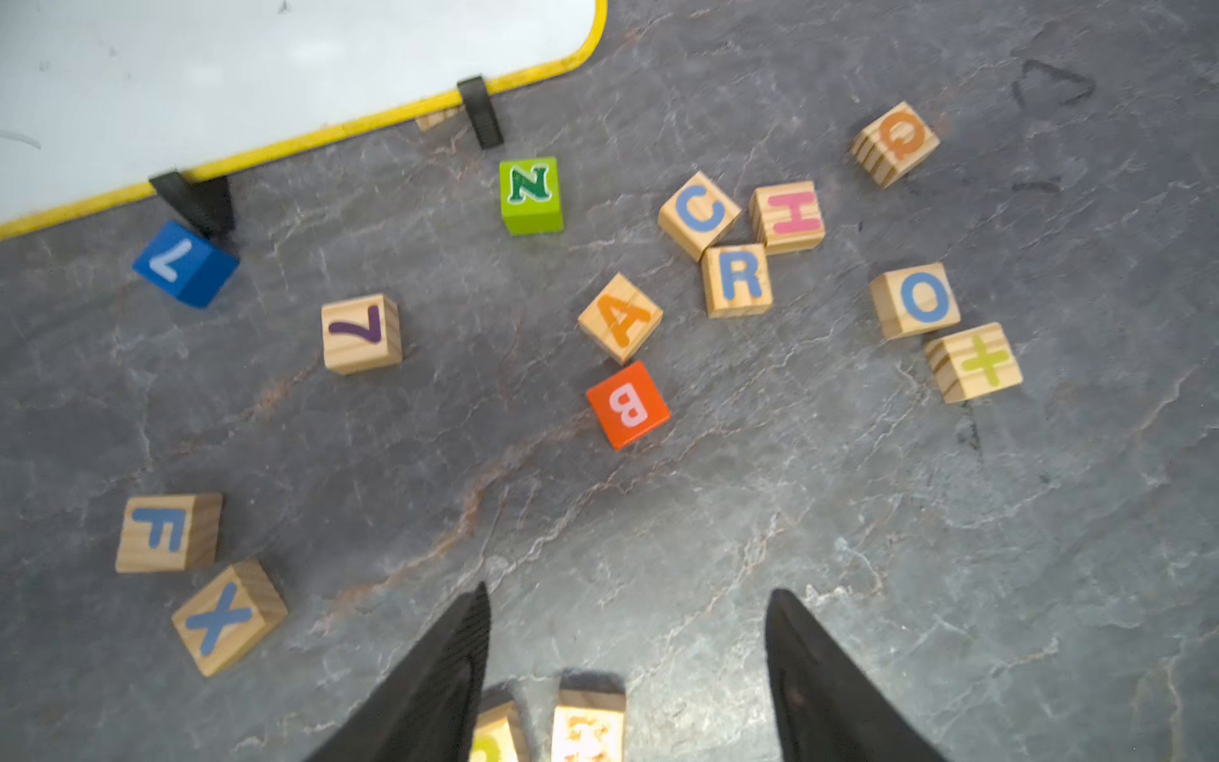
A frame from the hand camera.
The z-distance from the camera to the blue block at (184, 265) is 20.9 centimeters.
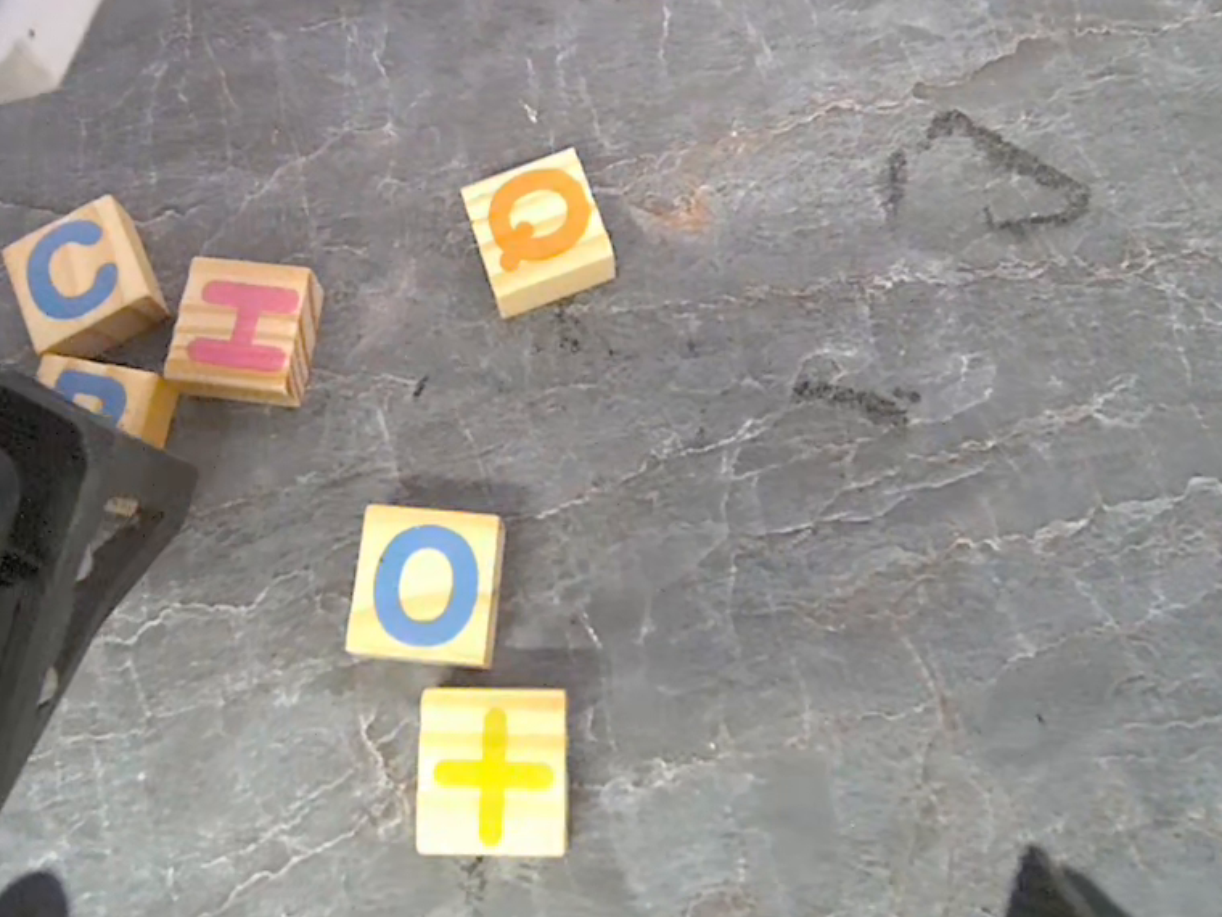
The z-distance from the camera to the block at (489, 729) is 22.0 centimeters.
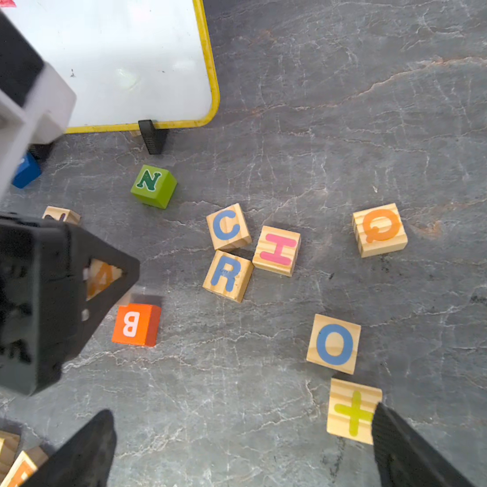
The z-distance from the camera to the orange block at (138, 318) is 23.1 centimeters.
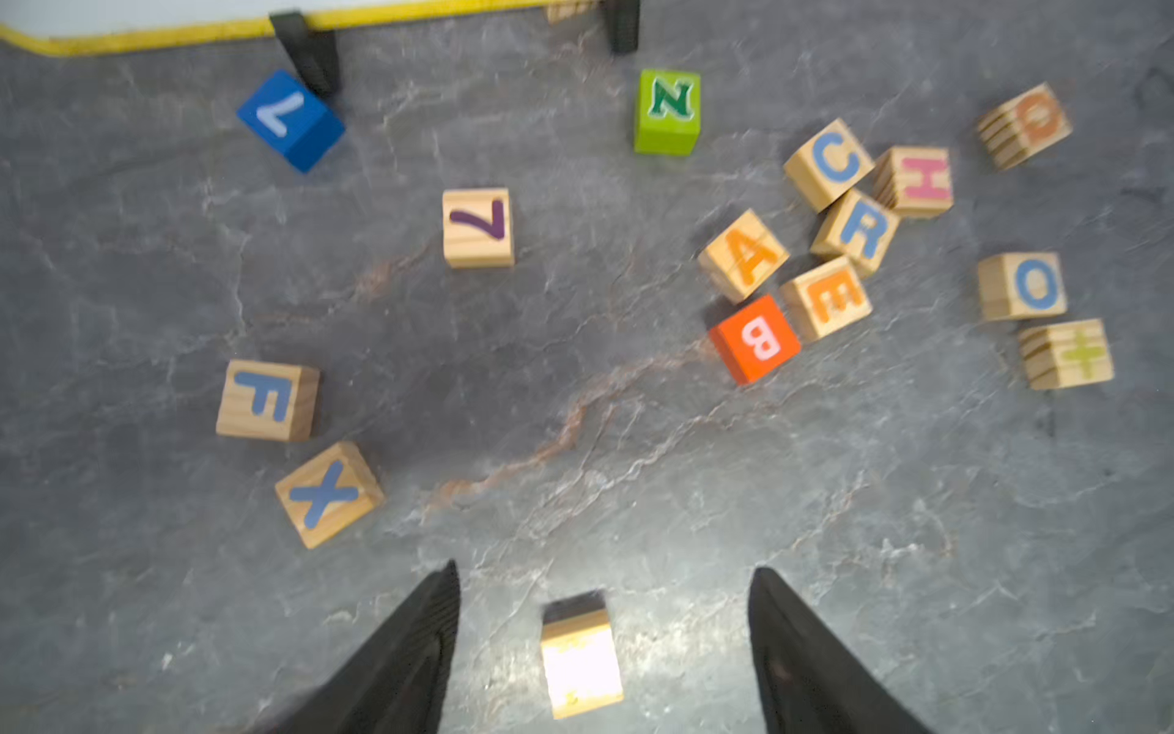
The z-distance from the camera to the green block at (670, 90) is 19.4 centimeters.
